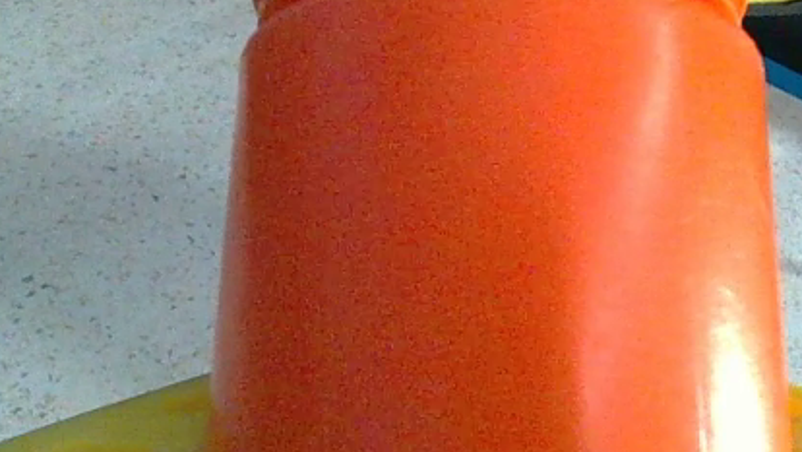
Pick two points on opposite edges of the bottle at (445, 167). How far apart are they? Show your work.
Real size ≈ 4.5 cm
Edges: (233, 167), (770, 167)
Size in pixels = 770 - 233 = 537 px
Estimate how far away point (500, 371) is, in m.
0.050
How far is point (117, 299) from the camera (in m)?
0.346
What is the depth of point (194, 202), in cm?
40.0
